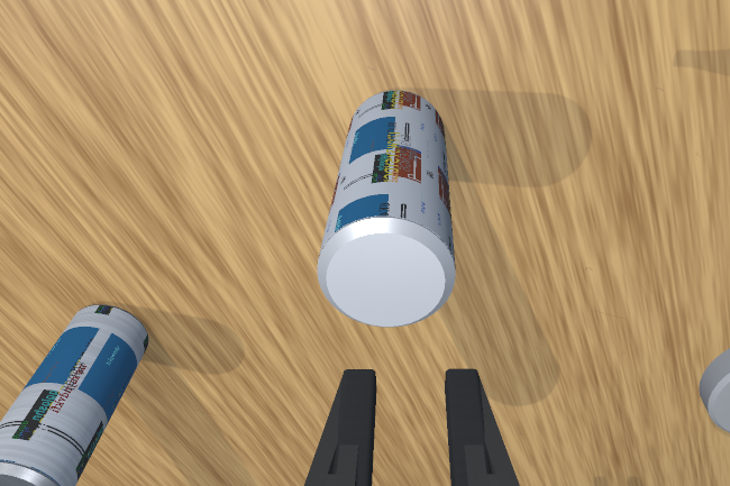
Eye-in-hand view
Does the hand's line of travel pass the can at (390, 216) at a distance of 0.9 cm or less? no
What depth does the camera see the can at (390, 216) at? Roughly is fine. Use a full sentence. From the viewpoint of this photo, the can at (390, 216) is 22 cm away.
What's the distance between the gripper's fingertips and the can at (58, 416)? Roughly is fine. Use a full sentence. Measured from the fingertips, the can at (58, 416) is 29 cm away.
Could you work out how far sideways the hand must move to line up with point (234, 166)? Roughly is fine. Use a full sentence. The left/right gap between the gripper fingers and point (234, 166) measures 10 cm left.
